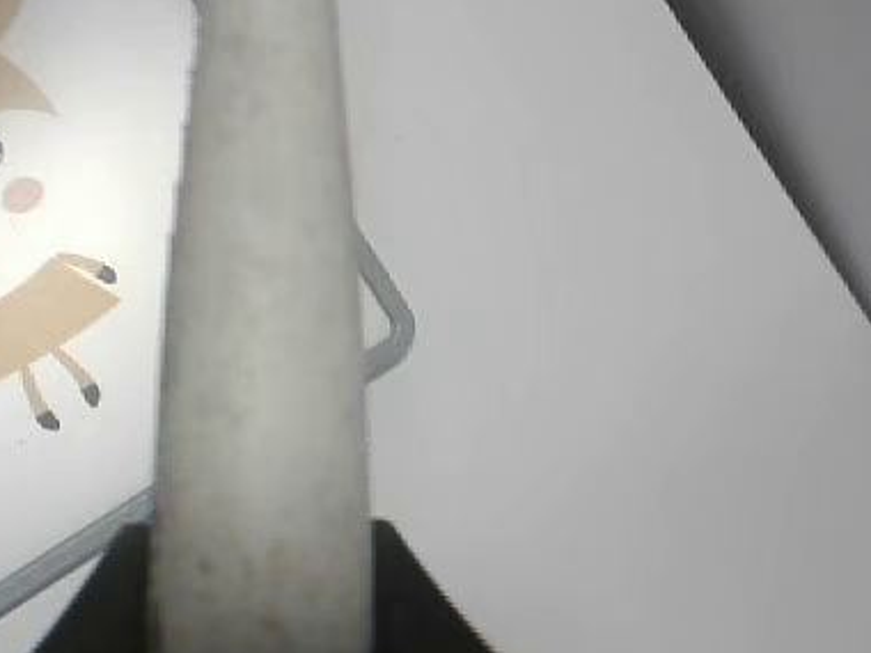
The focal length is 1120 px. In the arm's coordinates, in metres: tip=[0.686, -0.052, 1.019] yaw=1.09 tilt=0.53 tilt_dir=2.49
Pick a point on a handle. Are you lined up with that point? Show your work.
Handle: pixel (255, 328)
Spot straight below the gripper: (259, 612)
Offset right in the image: about -0.004 m
Offset up in the image: about 0.026 m
Image right, in the arm's axes = (cos(yaw), sin(yaw)) = (cos(1.09), sin(1.09)) = (0.462, 0.887)
Image up, in the arm's axes = (-sin(yaw), cos(yaw)) = (-0.887, 0.462)
Move = offset right * image right + offset up * image up = -0.004 * (0.462, 0.887) + 0.026 * (-0.887, 0.462) = (-0.025, 0.008) m
Goal = tip + move = (0.686, -0.052) + (-0.025, 0.008) = (0.661, -0.044) m
Length of the move = sqrt((-0.025)^2 + 0.008^2) = 0.026 m
Lined up (within 0.02 m)? 0.026 >= 0.02, so no
